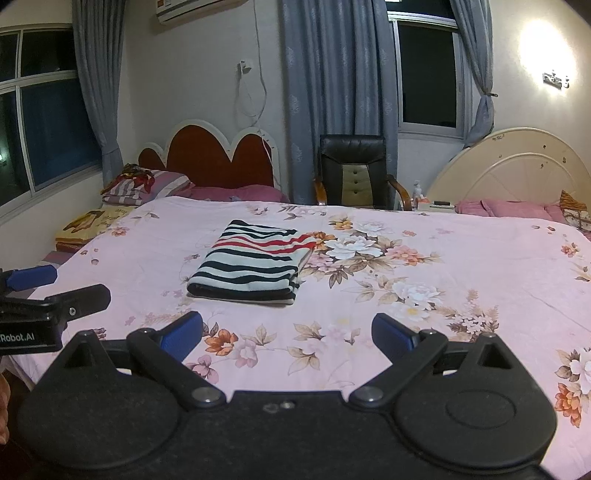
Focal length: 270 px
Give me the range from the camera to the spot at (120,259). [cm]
65.3 cm
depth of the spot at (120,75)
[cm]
182.2 cm
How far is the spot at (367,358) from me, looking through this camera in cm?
38.4 cm
